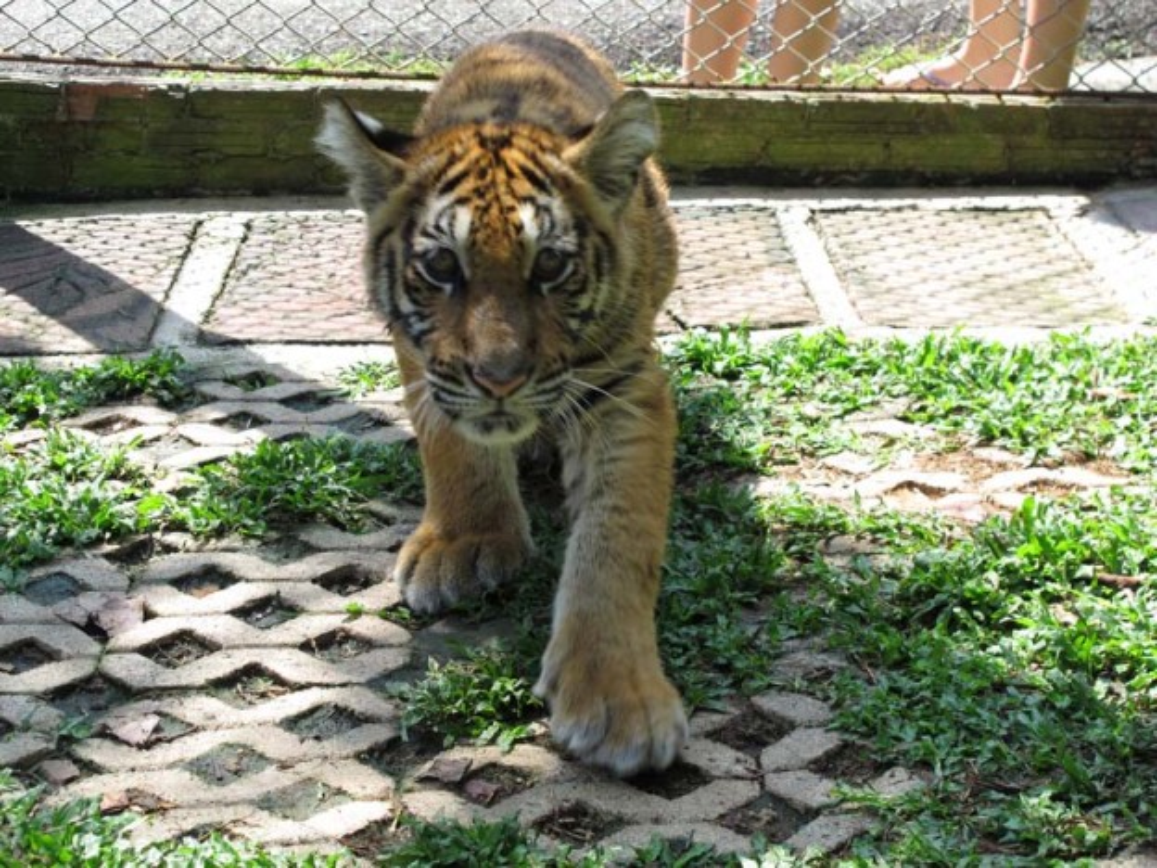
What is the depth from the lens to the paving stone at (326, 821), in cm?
356.4
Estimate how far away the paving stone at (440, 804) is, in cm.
364.2
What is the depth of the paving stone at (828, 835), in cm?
352.5
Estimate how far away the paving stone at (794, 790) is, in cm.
368.8
